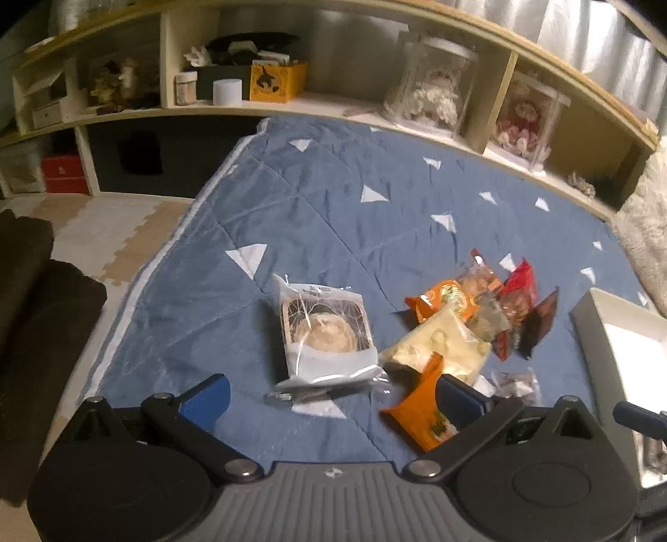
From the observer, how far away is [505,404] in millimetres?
84

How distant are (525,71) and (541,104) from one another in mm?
87

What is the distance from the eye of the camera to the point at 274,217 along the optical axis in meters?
0.313

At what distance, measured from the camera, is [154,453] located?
55 millimetres

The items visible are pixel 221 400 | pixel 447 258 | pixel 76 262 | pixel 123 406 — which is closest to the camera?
pixel 221 400

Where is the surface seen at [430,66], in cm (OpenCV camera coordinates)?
(19.6, -47.4, 46.2)

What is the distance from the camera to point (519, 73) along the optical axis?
421 millimetres

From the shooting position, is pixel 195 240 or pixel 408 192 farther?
pixel 408 192

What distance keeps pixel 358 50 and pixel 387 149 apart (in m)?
0.443

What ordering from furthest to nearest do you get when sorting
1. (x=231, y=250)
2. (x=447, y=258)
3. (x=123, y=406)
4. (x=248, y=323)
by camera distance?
(x=447, y=258) → (x=231, y=250) → (x=248, y=323) → (x=123, y=406)

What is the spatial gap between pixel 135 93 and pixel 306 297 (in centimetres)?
77.3

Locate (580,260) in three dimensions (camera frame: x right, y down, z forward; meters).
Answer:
(0.430, -0.076, 0.409)

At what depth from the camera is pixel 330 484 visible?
0.053 metres

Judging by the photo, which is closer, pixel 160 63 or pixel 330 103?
pixel 160 63

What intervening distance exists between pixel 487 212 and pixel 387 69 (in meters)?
0.541

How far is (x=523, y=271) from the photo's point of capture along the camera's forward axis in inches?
12.08

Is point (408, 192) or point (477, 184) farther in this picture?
point (477, 184)

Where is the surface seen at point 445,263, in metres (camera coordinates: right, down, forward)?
(0.124, -0.045, 0.326)

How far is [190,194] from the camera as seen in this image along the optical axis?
2.341ft

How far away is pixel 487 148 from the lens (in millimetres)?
579

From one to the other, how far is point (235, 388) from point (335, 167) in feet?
1.056

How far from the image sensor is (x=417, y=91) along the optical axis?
0.501m

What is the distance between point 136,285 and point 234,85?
0.521m
